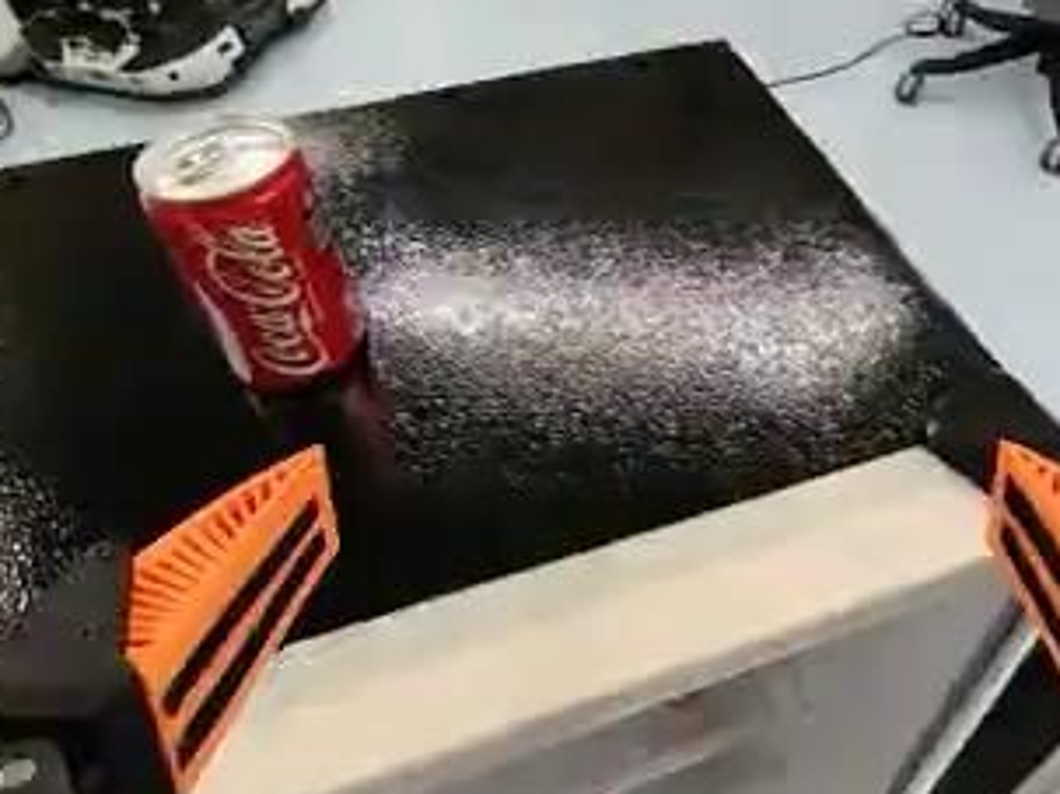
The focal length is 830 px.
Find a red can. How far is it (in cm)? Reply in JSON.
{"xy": [225, 194], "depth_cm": 29.1}
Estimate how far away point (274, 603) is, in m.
0.157
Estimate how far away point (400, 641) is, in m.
0.275
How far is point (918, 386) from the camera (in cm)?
35.3
